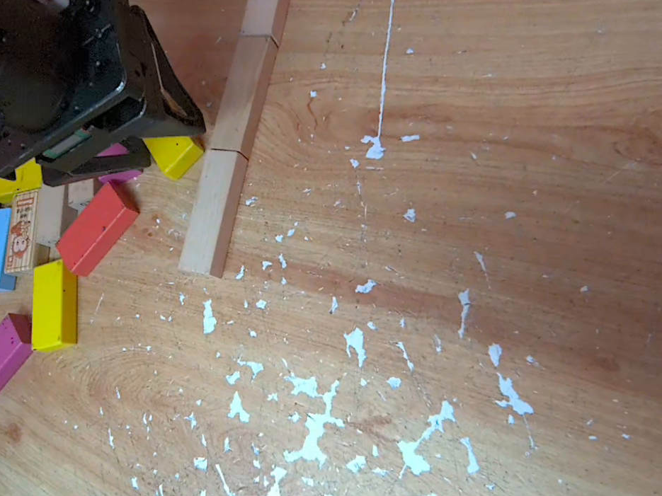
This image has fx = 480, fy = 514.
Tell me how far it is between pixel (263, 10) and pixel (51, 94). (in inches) About 6.4 in
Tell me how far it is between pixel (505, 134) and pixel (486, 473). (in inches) About 6.4 in
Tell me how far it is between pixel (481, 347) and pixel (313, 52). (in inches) About 8.0 in
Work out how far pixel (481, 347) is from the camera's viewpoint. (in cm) About 24.3 cm
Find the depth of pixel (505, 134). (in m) About 0.265 m
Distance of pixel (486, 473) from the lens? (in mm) About 229 mm
